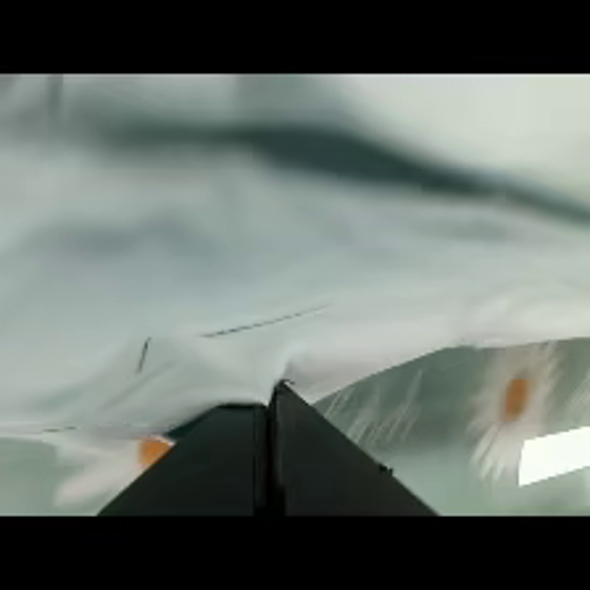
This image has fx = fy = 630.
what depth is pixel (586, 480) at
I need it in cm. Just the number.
59.8
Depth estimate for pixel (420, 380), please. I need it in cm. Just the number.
41.7
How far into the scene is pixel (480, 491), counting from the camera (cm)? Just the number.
49.1
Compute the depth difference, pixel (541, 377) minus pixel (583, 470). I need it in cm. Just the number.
-8.1
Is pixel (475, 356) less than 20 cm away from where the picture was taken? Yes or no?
No
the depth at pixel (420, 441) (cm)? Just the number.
43.1
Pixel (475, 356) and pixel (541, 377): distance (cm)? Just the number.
9.8
